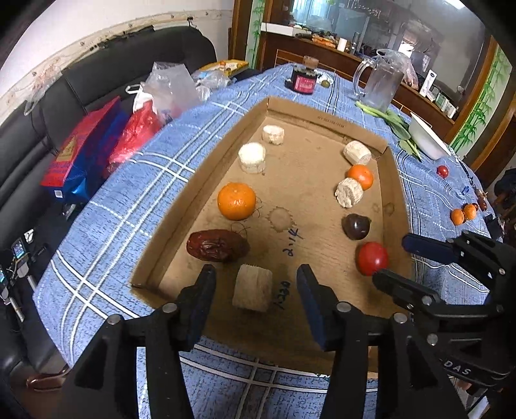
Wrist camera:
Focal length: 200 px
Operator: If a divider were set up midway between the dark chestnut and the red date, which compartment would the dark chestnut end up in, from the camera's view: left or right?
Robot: Right.
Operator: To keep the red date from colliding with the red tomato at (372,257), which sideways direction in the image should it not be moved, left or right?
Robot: Right.
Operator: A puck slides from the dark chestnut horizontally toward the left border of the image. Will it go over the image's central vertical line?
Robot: Yes.
